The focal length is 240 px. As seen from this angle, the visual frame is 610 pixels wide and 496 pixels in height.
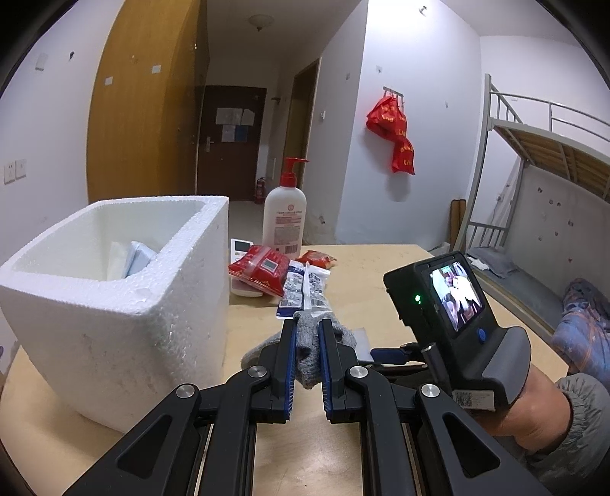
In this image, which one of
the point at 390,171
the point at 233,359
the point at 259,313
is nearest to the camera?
the point at 233,359

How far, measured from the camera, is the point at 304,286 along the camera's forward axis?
1.146ft

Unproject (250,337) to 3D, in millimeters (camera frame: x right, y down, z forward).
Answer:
(-68, 88, 274)

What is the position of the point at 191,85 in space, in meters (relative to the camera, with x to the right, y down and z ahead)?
(-1.200, -1.877, 1.681)

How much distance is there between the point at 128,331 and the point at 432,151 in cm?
226.0

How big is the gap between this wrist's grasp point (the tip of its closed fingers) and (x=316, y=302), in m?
0.201

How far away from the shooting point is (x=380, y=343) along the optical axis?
290 millimetres

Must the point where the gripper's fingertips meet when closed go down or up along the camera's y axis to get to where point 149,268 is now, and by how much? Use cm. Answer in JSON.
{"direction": "up", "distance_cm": 3.4}

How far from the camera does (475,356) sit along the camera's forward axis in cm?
10.5

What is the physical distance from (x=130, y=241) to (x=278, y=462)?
0.839 feet

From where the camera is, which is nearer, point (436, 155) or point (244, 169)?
point (436, 155)

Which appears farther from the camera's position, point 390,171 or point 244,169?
point 244,169

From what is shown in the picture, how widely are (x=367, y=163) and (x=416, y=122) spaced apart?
62.4 cm

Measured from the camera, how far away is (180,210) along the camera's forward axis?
19.9 centimetres

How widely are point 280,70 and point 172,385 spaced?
4.388m

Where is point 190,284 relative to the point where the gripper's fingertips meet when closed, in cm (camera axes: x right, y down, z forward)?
(-6.0, -2.5, -2.0)

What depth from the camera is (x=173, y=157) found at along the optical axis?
61.72 inches

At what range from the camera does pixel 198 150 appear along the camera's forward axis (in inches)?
126.81

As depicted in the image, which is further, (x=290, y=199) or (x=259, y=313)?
(x=290, y=199)

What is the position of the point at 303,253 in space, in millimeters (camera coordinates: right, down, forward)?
(-7, -27, 505)

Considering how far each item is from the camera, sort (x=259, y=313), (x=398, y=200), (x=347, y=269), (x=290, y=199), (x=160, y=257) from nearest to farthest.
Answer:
1. (x=160, y=257)
2. (x=259, y=313)
3. (x=290, y=199)
4. (x=347, y=269)
5. (x=398, y=200)

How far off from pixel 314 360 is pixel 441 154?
2.316 metres

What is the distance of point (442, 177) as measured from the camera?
6.106 ft

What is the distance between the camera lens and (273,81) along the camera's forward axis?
9.935 ft

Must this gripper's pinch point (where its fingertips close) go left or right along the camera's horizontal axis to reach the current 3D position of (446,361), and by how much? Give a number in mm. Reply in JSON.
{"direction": "right", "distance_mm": 80}

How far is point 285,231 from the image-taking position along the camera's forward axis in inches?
16.56

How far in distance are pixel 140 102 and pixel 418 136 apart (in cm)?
207.6
